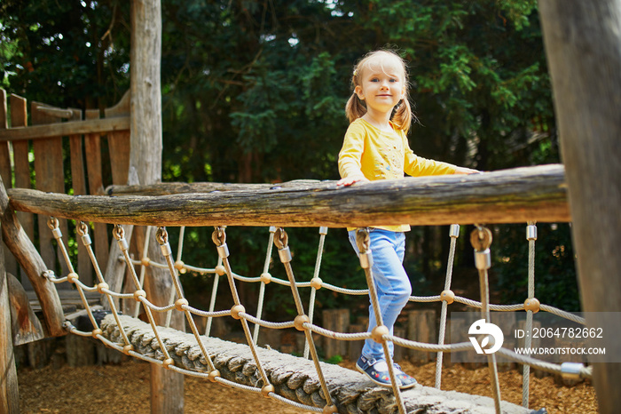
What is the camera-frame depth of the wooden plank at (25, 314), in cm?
251.4
